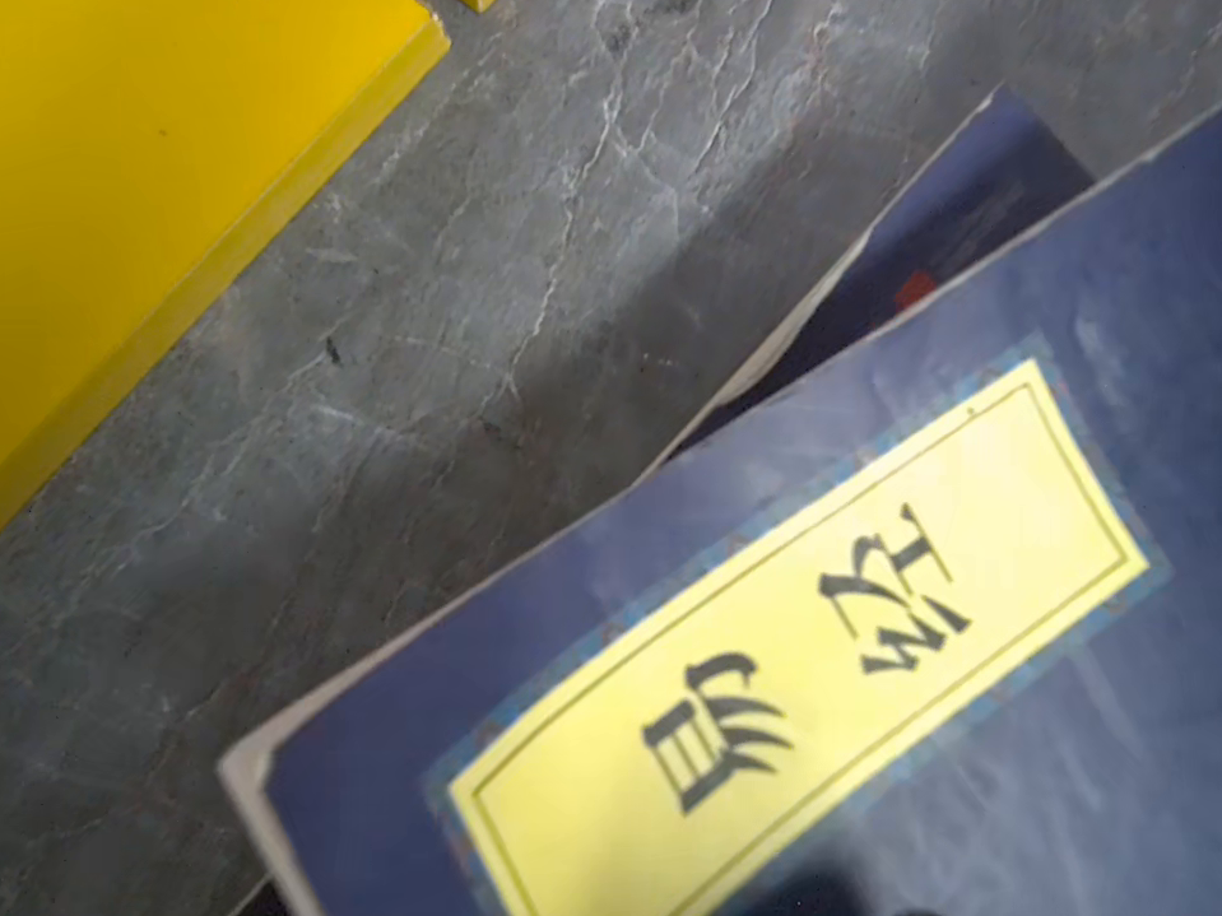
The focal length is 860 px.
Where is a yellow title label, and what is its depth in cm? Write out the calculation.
Position in the image: (710, 737)
Opposite edges: (699, 579), (868, 779)
Size in the image = sqrt((868 - 699)^2 + (779 - 579)^2) = 262 px
Physical size ≈ 3.0 cm
Distance = focal length * physical size / size in the image = 860 * 3.0 / 262 = 9.8 cm
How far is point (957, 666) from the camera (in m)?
0.11
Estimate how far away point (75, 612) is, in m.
0.17
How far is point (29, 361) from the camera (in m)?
0.17
